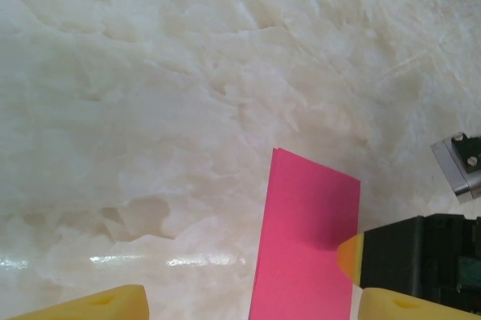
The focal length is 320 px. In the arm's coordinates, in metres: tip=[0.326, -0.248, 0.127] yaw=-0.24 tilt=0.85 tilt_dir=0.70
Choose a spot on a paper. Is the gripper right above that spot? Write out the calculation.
Paper: at (302, 292)
Spot straight below the gripper: (145, 275)
Offset right in the picture ~ 0.118 m
Offset up in the picture ~ -0.016 m
Picture right, in the arm's axes = (cos(yaw), sin(yaw)) = (cos(-0.24), sin(-0.24)) = (0.971, -0.238)
Picture up, in the arm's axes = (-sin(yaw), cos(yaw)) = (0.238, 0.971)
Move = offset right * picture right + offset up * picture up = 0.118 * (0.971, -0.238) + (-0.016) * (0.238, 0.971) = (0.111, -0.044) m
Goal = tip + move = (0.326, -0.248) + (0.111, -0.044) = (0.437, -0.292) m
Distance to move = sqrt(0.111**2 + (-0.044)**2) = 0.119 m
Lined up (within 0.02 m)? 0.119 >= 0.02, so no
